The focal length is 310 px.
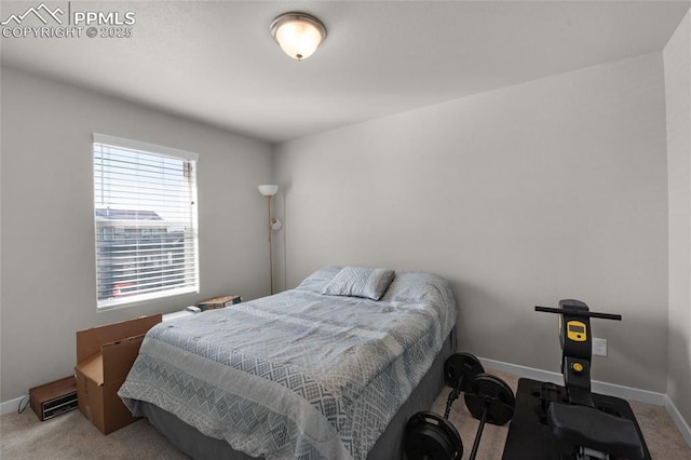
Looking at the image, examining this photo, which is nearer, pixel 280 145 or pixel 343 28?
pixel 343 28

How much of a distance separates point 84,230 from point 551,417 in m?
3.42

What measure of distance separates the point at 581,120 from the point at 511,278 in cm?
135

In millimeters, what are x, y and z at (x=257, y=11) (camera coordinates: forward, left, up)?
(1704, 490, 1217)

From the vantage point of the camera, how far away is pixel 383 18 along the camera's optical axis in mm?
1782

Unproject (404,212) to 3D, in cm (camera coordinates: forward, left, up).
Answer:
(320, -62, 19)

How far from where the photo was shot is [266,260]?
4168mm

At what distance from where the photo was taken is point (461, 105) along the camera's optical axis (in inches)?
113

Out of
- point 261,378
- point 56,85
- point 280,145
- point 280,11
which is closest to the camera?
point 261,378

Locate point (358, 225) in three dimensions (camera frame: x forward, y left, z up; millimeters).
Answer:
(3520, -155, 56)

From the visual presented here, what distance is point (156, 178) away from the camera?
308 centimetres

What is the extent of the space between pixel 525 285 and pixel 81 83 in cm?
399

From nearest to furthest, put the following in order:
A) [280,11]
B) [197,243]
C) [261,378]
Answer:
[261,378] → [280,11] → [197,243]

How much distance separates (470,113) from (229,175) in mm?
2739

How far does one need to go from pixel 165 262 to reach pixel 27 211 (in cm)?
113

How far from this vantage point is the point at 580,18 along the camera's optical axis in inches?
70.8

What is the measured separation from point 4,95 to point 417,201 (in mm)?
3358

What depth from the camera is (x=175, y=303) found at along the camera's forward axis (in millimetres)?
3164

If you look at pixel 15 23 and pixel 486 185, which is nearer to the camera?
pixel 15 23

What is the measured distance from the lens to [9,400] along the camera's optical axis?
2.17 m

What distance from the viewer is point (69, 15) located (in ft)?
5.67

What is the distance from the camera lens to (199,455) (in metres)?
1.63

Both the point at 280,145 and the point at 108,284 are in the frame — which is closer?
the point at 108,284
